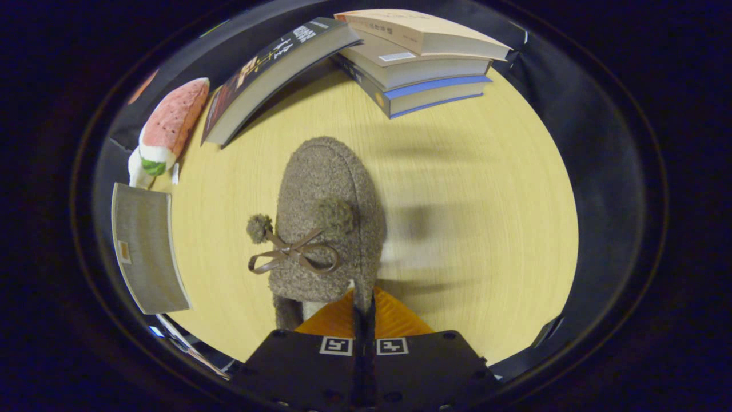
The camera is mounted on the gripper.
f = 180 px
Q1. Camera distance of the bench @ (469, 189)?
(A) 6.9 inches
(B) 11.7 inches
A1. (A) 6.9 inches

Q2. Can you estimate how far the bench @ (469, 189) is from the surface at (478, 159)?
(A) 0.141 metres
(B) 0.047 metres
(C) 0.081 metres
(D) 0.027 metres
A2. (B) 0.047 metres

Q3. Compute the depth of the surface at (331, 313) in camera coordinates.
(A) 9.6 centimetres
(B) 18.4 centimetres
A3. (A) 9.6 centimetres

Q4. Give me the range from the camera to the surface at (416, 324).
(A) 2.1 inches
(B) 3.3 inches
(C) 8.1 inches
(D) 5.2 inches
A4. (B) 3.3 inches

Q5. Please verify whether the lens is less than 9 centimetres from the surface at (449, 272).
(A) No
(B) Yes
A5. (A) No

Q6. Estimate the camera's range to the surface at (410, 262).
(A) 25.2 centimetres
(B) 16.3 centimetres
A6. (B) 16.3 centimetres

